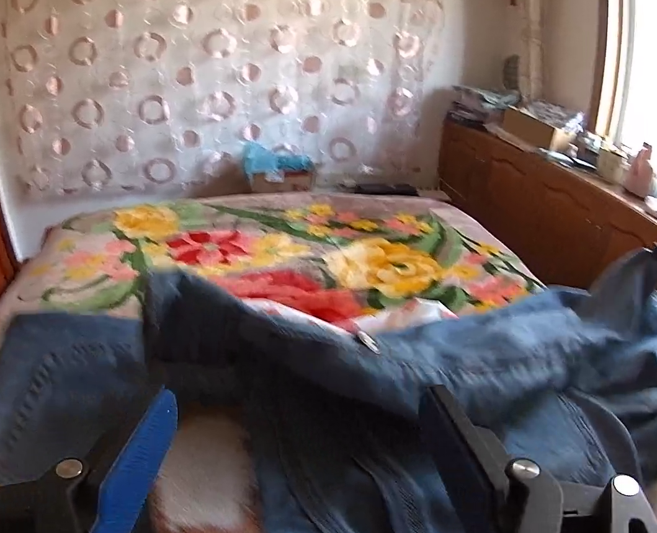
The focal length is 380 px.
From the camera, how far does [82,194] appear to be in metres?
1.507

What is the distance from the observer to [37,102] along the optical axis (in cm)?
121.7

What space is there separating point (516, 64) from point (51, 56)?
222.8 cm

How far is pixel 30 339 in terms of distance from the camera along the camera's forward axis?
0.171 meters

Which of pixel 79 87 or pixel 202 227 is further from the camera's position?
pixel 79 87

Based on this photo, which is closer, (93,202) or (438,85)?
(93,202)

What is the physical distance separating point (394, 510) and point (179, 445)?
102 mm

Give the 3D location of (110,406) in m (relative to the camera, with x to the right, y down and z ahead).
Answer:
(-0.113, 0.071, 0.167)

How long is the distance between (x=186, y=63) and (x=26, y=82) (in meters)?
0.743

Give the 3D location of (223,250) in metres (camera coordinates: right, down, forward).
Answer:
(-0.246, -0.039, 0.880)

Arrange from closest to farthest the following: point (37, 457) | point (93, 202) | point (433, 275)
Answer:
1. point (37, 457)
2. point (433, 275)
3. point (93, 202)

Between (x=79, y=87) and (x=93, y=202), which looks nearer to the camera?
(x=79, y=87)

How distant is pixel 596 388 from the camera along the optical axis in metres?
0.226

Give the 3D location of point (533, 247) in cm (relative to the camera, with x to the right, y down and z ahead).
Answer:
(86.7, -9.3, 146.7)

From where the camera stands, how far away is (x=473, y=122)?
174.7cm

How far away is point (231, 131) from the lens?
162.8 cm

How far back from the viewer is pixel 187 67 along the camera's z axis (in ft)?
4.644

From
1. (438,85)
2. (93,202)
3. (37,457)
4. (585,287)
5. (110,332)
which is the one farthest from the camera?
(438,85)

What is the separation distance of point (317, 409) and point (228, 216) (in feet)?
3.086

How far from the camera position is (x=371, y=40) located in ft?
5.161

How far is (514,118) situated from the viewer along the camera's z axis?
59.00 inches

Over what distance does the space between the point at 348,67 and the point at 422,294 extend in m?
1.278

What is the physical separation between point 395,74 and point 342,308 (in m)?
1.417
